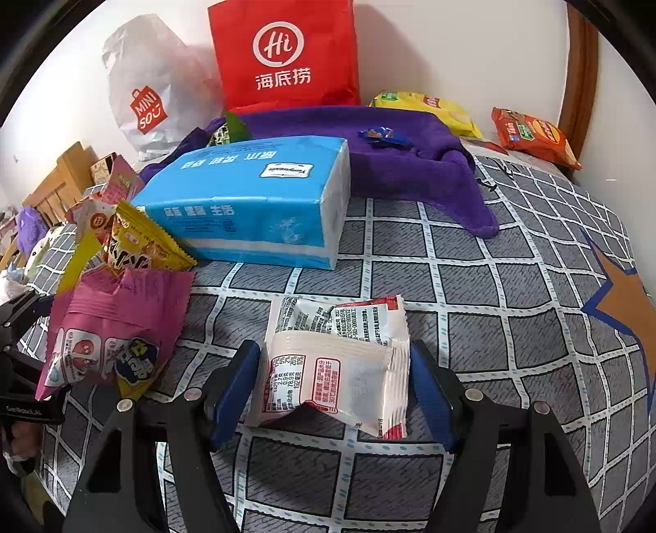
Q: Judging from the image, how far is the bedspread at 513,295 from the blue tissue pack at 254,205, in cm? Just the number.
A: 15.9
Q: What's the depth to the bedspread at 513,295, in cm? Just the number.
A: 12.9
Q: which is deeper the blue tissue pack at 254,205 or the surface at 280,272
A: surface at 280,272
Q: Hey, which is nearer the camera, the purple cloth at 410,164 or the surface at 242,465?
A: surface at 242,465
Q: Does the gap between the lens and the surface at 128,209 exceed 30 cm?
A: No.
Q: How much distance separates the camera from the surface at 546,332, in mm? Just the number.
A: 108
